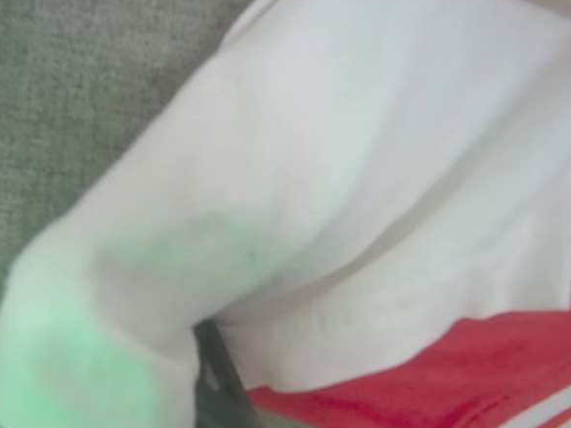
What's the distance from my viewpoint to point (16,140)?
A: 7 cm
B: 3 cm
A
Depth estimate for point (18,136), please.
A: 13 cm
B: 7 cm
C: 2 cm
D: 4 cm
B
How far does point (38,36) lie from the point of view of this shot?
A: 7 cm
B: 3 cm
C: 14 cm
A
Camera-to-point (50,21) range?
A: 4 cm
B: 7 cm
B
